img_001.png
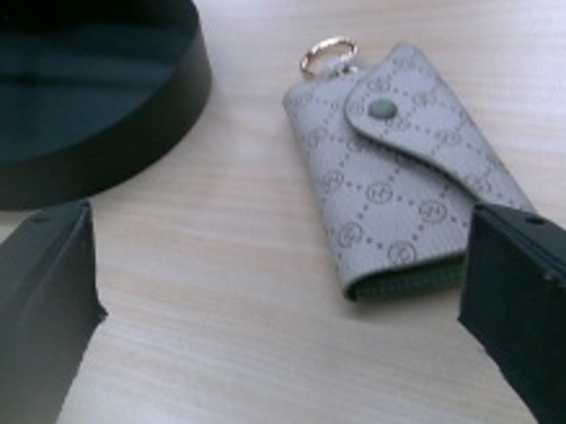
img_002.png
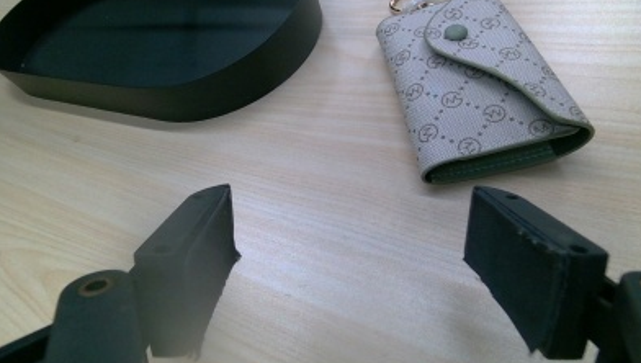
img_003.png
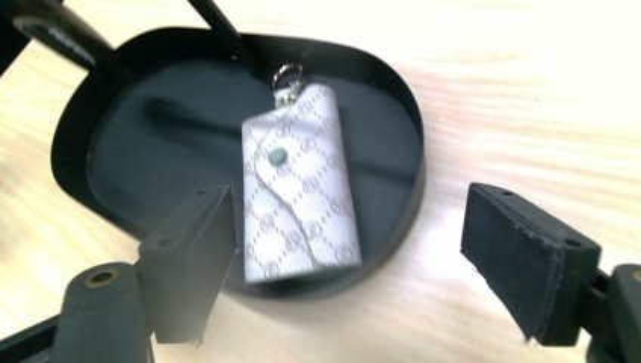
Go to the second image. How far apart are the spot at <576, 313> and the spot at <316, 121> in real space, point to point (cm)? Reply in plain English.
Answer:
It comes to 14.9 cm.
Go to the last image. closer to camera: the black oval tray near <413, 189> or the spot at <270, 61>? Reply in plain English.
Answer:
I'd say the black oval tray near <413, 189>.
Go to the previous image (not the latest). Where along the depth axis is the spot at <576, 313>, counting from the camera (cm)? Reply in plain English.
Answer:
About 6.6 cm.
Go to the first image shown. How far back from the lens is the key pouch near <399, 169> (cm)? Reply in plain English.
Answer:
19.6 cm, roughly.
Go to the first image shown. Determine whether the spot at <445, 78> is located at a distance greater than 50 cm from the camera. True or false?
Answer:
false
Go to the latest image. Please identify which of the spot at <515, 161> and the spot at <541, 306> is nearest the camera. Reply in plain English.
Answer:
That would be the spot at <541, 306>.
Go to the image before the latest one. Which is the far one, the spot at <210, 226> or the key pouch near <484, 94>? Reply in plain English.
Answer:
The key pouch near <484, 94> is more distant.
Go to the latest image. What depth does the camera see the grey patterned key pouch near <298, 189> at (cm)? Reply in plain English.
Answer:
Estimated at 16.8 cm.
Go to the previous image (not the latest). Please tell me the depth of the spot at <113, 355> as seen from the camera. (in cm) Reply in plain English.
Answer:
Somewhere near 4.8 cm.
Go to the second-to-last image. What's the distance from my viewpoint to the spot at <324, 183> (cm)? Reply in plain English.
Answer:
Roughly 17.1 cm from the viewpoint.
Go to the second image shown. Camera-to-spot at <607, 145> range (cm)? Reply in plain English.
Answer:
14.8 cm or so.
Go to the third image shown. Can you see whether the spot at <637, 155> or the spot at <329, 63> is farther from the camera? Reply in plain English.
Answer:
It would be the spot at <329, 63>.
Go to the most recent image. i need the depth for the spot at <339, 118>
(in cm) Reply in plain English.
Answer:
It's about 19.2 cm away.
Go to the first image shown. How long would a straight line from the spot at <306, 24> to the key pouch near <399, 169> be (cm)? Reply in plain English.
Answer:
Around 14.5 cm, point to point.
